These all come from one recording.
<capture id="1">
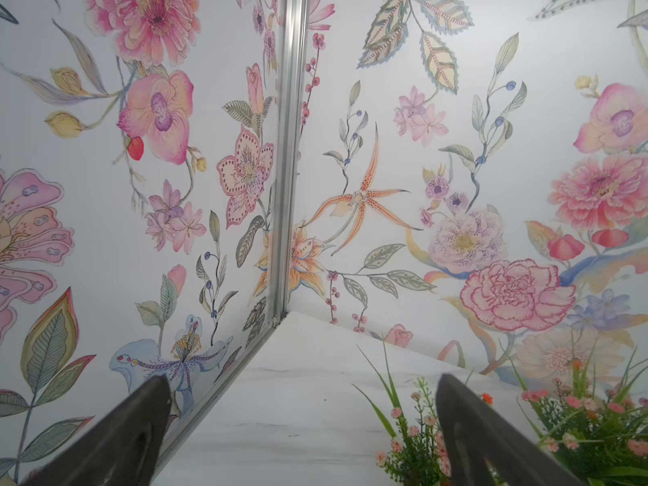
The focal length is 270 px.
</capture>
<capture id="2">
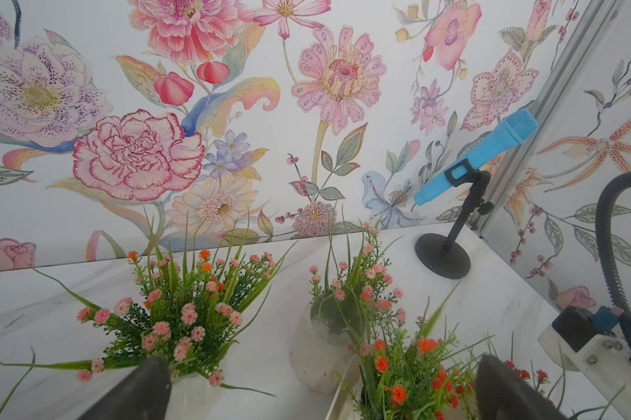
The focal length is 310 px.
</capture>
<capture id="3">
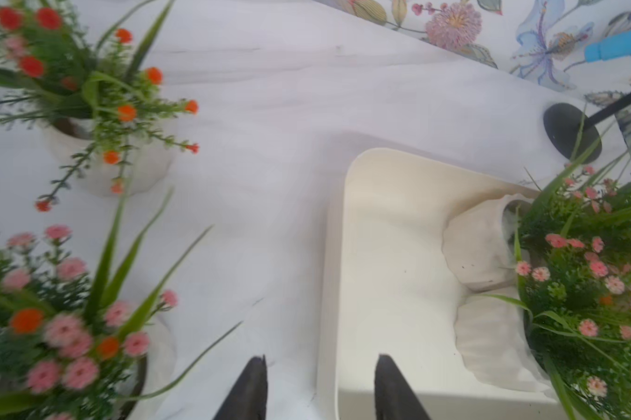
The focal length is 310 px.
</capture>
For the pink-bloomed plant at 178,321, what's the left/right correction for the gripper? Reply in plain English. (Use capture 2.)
Just about 11.4 cm left.

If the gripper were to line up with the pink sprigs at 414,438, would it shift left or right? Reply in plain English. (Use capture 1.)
Hmm, right.

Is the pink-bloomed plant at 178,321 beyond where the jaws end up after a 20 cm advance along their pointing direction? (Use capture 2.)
No

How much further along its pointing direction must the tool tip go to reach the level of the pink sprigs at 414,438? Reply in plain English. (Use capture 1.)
The pink sprigs at 414,438 is 8.4 cm ahead.

